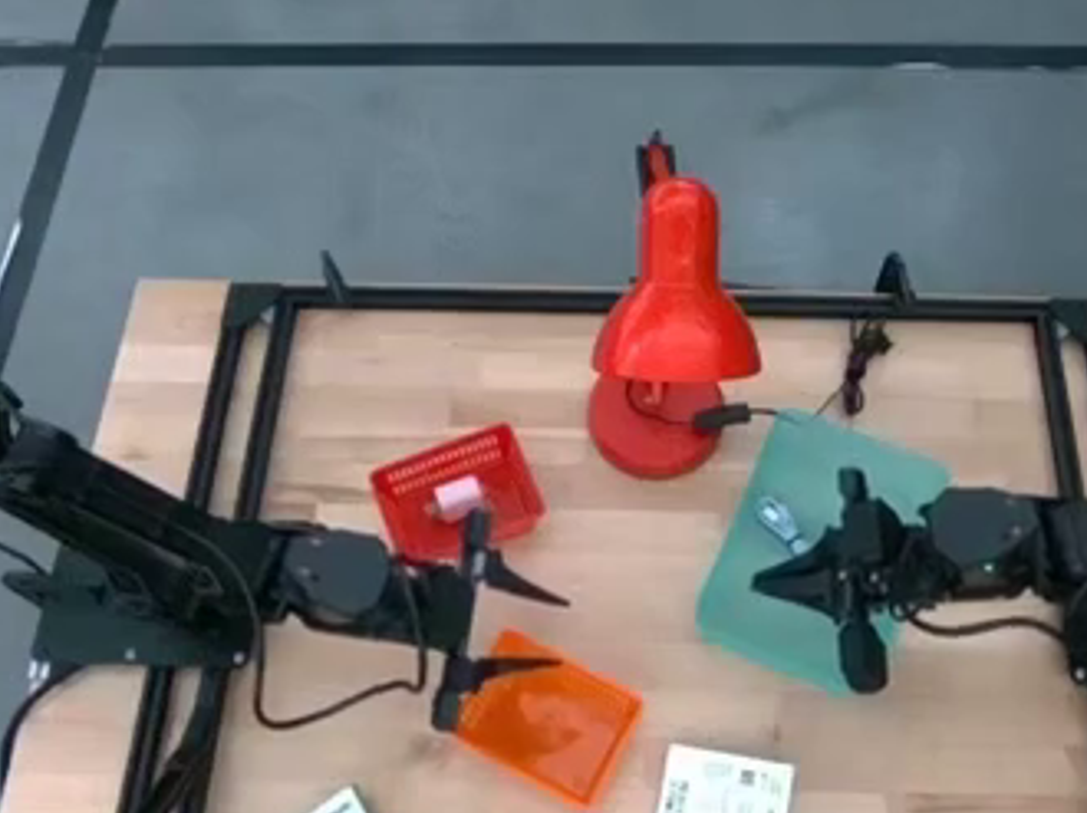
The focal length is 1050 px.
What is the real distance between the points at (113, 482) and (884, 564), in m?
0.562
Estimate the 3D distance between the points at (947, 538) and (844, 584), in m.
0.123
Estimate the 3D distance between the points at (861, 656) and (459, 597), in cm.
30.7
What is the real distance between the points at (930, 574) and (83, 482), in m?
0.627
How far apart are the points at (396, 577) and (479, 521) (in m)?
0.079
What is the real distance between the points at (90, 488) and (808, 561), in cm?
54.6
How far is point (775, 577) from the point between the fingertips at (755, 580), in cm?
2.1
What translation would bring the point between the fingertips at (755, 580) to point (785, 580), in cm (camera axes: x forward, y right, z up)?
-1.9, 2.3, 0.2
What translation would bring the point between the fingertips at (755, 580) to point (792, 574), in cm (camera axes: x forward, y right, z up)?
-0.8, 3.0, 0.6
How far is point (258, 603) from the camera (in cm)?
81.0
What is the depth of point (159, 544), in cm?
76.8
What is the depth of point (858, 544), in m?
0.793
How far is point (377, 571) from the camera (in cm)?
76.4
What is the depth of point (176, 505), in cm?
77.8
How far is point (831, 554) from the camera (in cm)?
86.2
